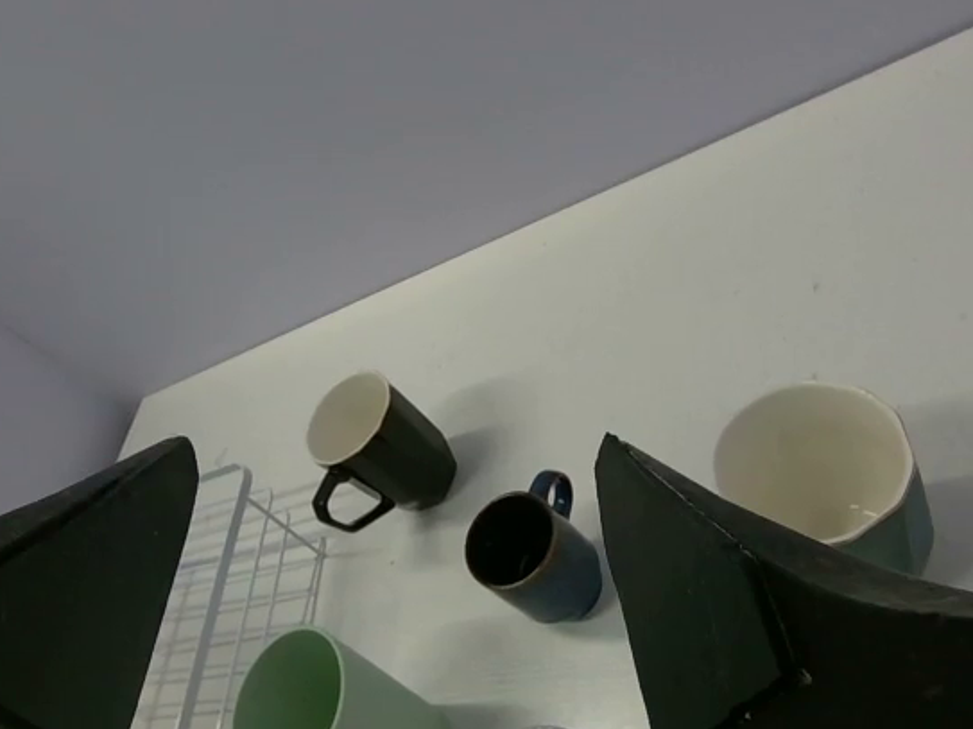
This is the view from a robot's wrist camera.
which direction should the gripper slide sideways so it gets farther from the black mug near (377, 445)? -> right
In the camera view, which horizontal direction from the mint green tumbler is the gripper in? -> right
From what you can see on screen, is the mint green tumbler up or down from the black mug? -> down
